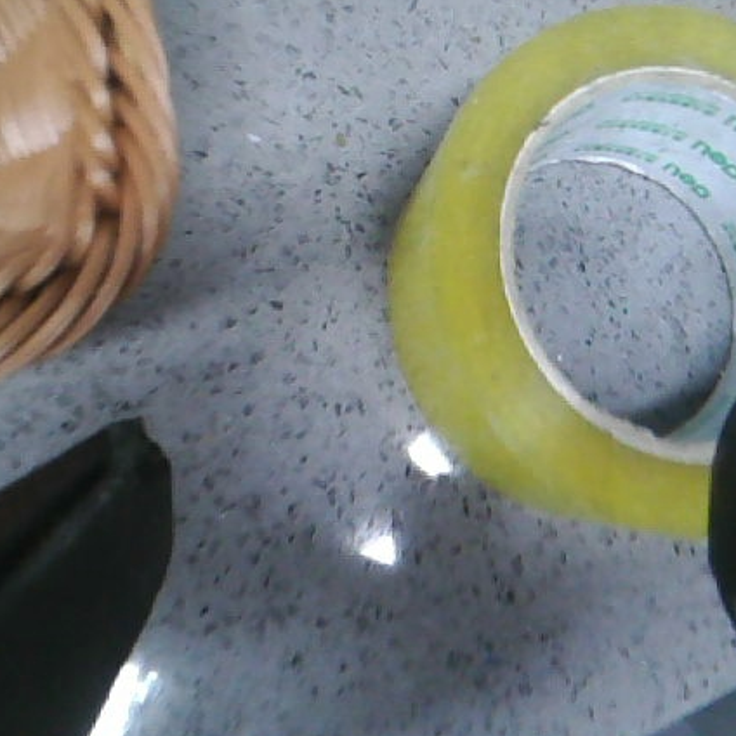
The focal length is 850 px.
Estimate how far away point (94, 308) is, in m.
0.13
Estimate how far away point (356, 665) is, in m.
0.18
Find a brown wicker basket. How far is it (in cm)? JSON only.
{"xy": [18, 120], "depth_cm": 15.7}
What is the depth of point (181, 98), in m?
0.20
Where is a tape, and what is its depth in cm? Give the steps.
Position in the image: (669, 94)
Endpoints: (618, 524), (705, 14)
Size in the image = sqrt((705 - 618)^2 + (524 - 14)^2) = 517 px
Real size ≈ 10.9 cm
Depth = focal length * real size / size in the image = 850 * 10.9 / 517 = 17.9 cm
